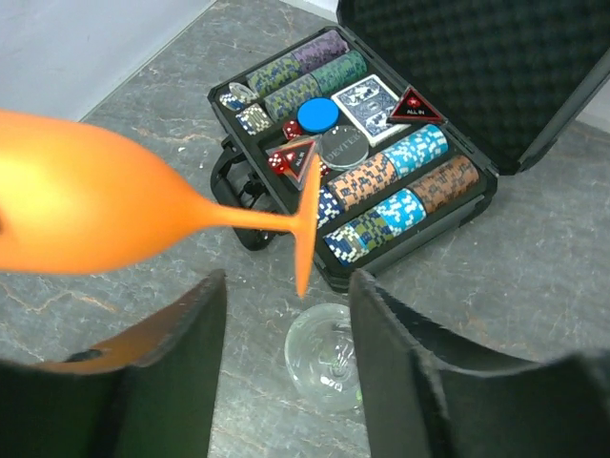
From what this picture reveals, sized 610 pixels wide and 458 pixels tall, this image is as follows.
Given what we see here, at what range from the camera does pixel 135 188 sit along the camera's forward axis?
187mm

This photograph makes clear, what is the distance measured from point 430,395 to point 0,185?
19.0cm

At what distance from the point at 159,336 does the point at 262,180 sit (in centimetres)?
40.1

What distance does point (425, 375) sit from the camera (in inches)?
2.52

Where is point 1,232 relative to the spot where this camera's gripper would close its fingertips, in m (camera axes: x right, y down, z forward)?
(-0.127, -0.016, 0.026)

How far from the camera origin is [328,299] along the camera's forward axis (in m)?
0.458

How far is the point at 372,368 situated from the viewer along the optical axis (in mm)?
105

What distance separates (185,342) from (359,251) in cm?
33.9

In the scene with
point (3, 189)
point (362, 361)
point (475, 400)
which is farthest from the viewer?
point (3, 189)

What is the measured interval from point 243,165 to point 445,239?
0.273 metres

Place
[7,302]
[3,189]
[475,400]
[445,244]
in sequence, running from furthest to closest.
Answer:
[7,302], [445,244], [3,189], [475,400]

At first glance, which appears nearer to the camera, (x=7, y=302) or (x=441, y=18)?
(x=441, y=18)

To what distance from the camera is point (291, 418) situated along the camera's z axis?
1.343ft

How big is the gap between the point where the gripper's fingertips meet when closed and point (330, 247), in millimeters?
274

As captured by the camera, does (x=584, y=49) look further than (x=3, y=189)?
Yes

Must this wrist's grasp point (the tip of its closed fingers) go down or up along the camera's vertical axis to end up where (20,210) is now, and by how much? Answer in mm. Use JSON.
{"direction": "up", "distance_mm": 25}

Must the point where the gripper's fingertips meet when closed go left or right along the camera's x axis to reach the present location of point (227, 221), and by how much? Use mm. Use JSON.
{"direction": "left", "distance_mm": 33}

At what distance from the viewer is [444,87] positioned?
47.3 cm

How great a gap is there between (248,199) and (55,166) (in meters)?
0.345

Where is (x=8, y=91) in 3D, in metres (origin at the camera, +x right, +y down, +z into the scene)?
(-0.446, -0.207, 0.602)

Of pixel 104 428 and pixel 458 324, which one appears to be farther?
pixel 458 324

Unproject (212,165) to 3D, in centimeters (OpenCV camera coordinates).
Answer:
(-12.8, -8.7, 56.4)

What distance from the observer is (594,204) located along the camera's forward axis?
18.34 inches

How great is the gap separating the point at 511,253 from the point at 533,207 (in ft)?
0.212

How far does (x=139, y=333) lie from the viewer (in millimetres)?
88

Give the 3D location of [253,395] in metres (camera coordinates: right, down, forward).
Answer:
(-0.054, 0.172, 0.424)

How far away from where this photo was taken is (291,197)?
46.1 cm
